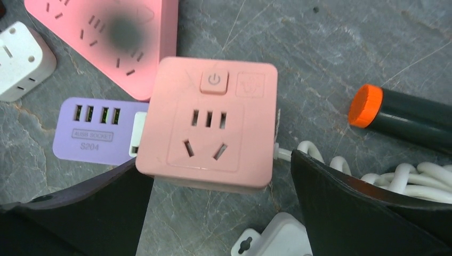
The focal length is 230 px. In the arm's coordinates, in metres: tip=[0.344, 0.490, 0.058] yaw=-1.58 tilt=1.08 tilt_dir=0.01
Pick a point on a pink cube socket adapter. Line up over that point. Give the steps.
Pink cube socket adapter: pixel (207, 126)
Going straight down, the gripper lands at: (223, 155)
Gap right in the image ≈ -0.004 m
Gap up in the image ≈ 0.009 m
Image right, in the arm's axes = (cos(yaw), sin(yaw)) = (cos(-1.58), sin(-1.58)) = (-0.009, -1.000)
Image up, in the arm's axes = (-sin(yaw), cos(yaw)) = (1.000, -0.009)
Move = gap right × image right + gap up × image up = -0.004 × (-0.009, -1.000) + 0.009 × (1.000, -0.009) = (0.009, 0.004) m
Target = tip + move = (0.344, 0.490) + (0.009, 0.004) = (0.353, 0.494) m
Length of the move = √(0.009² + 0.004²) = 0.010 m
Lined up to begin with (within 0.02 m)? 0.010 < 0.02, so yes
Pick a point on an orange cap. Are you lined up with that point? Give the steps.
Orange cap: pixel (366, 106)
Going straight down, the gripper lands at: (223, 155)
Gap right in the image ≈ 0.101 m
Gap up in the image ≈ 0.034 m
Image right, in the arm's axes = (cos(yaw), sin(yaw)) = (cos(-1.58), sin(-1.58)) = (-0.009, -1.000)
Image up, in the arm's axes = (-sin(yaw), cos(yaw)) = (1.000, -0.009)
Move = gap right × image right + gap up × image up = 0.101 × (-0.009, -1.000) + 0.034 × (1.000, -0.009) = (0.033, -0.101) m
Target = tip + move = (0.344, 0.490) + (0.033, -0.101) = (0.377, 0.389) m
Length of the move = √(0.033² + (-0.101)²) = 0.106 m
Lined up (within 0.02 m)? 0.106 ≥ 0.02, so no
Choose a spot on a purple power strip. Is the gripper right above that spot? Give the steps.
Purple power strip: pixel (96, 138)
Going straight down, the gripper lands at: (223, 155)
Gap right in the image ≈ -0.095 m
Gap up in the image ≈ 0.014 m
Image right, in the arm's axes = (cos(yaw), sin(yaw)) = (cos(-1.58), sin(-1.58)) = (-0.009, -1.000)
Image up, in the arm's axes = (-sin(yaw), cos(yaw)) = (1.000, -0.009)
Move = gap right × image right + gap up × image up = -0.095 × (-0.009, -1.000) + 0.014 × (1.000, -0.009) = (0.015, 0.095) m
Target = tip + move = (0.344, 0.490) + (0.015, 0.095) = (0.359, 0.585) m
Length of the move = √(0.015² + 0.095²) = 0.096 m
Lined up (within 0.02 m)? 0.096 ≥ 0.02, so no
